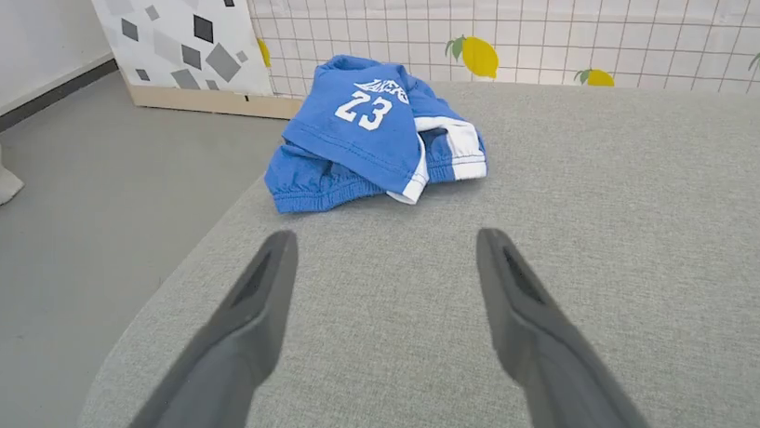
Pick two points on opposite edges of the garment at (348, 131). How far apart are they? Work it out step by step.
True size ≈ 15.7 cm
Endpoints: (284, 137), (467, 122)
Size in the image = sqrt((467 - 284)^2 + (137 - 122)^2) = 184 px
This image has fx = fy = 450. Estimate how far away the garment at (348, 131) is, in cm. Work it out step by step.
Depth = focal length * true size / size in the image = 450 * 15.7 / 184 = 38.4 cm
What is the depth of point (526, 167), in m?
0.374
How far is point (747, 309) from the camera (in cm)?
24.8
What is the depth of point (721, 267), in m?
0.271
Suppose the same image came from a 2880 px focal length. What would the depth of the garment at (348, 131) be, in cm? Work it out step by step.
Depth = focal length * true size / size in the image = 2880 * 15.7 / 184 = 245.7 cm
